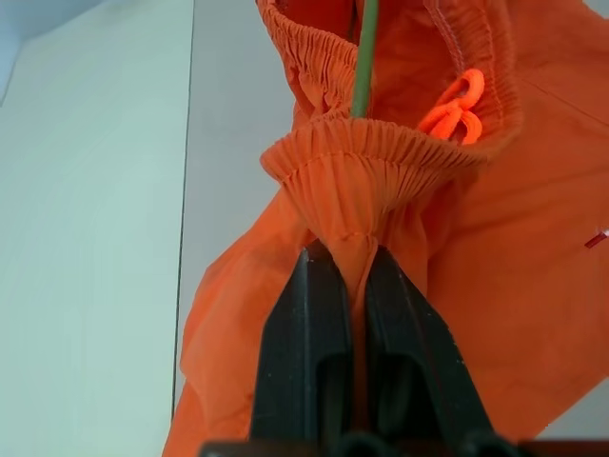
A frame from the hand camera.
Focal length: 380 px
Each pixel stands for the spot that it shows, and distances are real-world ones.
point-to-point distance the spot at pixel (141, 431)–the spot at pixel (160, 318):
83 millimeters
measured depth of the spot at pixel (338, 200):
78 millimeters
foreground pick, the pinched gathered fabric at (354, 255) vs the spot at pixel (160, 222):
the pinched gathered fabric at (354, 255)
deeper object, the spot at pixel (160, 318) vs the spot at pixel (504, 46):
the spot at pixel (160, 318)
